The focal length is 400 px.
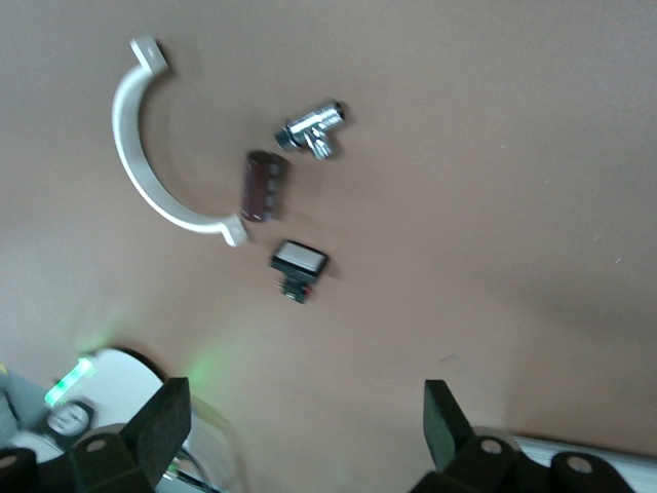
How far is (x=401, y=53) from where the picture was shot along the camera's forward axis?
290mm

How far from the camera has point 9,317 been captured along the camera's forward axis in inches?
26.72

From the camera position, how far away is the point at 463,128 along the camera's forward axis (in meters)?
0.30

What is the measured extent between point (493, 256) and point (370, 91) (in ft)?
0.56

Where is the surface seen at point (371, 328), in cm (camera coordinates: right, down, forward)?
(4.2, 8.2, 42.1)

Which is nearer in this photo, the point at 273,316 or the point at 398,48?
the point at 398,48

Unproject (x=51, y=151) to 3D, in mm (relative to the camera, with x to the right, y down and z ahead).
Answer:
(-325, -116, 458)

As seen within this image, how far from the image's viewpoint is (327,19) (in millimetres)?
295

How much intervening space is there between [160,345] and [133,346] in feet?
0.18

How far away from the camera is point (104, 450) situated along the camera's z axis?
0.10 meters

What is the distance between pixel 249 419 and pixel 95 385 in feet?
0.72

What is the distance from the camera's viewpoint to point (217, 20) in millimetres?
323

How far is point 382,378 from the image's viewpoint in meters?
0.45

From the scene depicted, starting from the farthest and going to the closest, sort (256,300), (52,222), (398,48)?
(52,222) → (256,300) → (398,48)

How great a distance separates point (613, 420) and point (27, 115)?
27.20 inches

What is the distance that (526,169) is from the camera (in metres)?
0.30

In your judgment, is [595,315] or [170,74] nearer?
[595,315]

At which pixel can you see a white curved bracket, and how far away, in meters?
[143, 177], 0.411 meters
